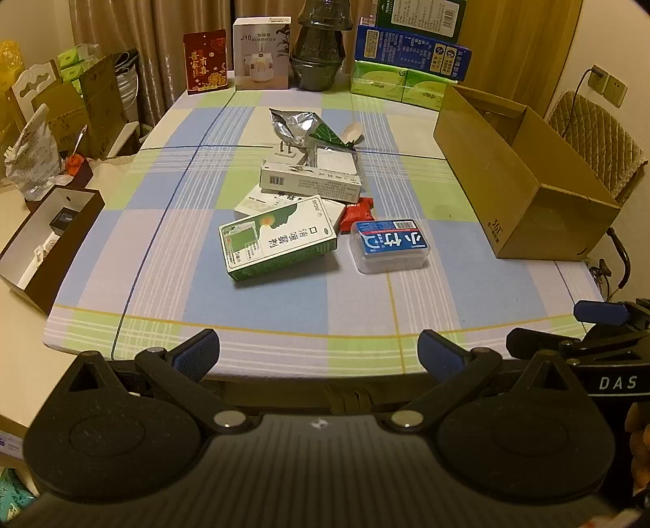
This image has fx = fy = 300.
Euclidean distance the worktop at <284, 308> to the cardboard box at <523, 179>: 0.317 m.
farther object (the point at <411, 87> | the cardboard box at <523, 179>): The point at <411, 87>.
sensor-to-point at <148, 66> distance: 1.228 m.
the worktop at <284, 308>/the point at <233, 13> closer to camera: The worktop at <284, 308>.
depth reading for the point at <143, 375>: 0.079 m.
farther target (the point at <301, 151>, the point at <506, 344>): The point at <301, 151>.
